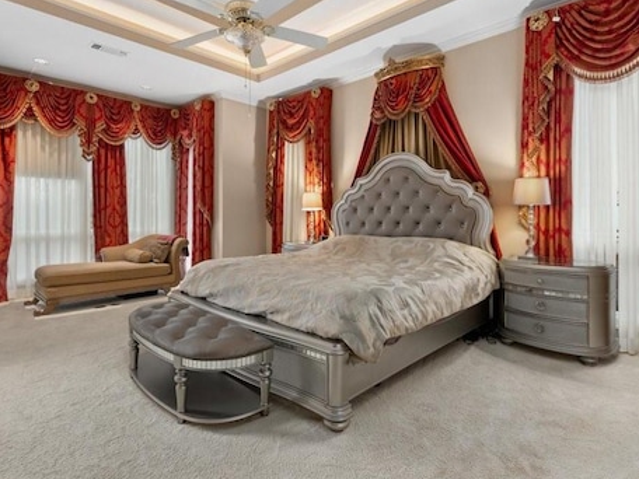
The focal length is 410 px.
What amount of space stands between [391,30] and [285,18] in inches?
44.8

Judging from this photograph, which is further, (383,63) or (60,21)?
(383,63)

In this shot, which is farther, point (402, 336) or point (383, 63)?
point (383, 63)

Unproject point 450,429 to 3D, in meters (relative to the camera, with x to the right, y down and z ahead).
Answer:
(0.70, 1.01, 2.17)

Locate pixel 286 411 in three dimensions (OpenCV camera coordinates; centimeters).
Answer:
(-19, 100, 238)

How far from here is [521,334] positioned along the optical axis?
11.0 ft

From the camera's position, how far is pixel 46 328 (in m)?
4.10

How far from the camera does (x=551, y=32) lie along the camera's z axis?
358 cm

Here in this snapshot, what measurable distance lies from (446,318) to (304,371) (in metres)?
1.31

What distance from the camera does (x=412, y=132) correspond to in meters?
4.69

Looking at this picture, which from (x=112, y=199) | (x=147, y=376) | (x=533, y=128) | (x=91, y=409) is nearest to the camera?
(x=91, y=409)

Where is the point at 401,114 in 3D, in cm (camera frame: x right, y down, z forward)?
(95, -144, 470)

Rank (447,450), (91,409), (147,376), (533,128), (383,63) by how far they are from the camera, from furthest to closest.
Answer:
(383,63) → (533,128) → (147,376) → (91,409) → (447,450)

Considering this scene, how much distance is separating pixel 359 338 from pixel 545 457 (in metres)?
1.02

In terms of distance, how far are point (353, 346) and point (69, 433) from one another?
1537 mm

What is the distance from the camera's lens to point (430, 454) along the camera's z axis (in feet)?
6.37

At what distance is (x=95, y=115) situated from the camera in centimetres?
592

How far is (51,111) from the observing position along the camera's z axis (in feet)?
18.1

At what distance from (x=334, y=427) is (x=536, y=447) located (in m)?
0.99

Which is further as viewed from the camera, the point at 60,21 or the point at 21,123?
the point at 21,123

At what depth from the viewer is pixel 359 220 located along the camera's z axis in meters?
4.92

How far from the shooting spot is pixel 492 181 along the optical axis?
4192 millimetres

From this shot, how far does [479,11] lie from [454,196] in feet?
5.62
